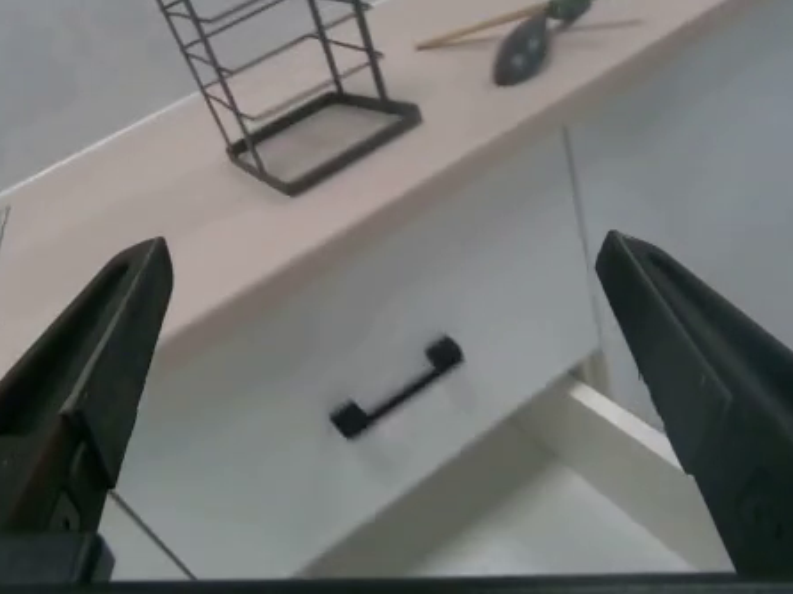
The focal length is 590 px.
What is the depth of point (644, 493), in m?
0.498
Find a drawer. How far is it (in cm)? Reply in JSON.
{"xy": [249, 486], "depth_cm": 39.6}
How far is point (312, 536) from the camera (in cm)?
43.7
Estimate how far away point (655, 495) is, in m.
0.481
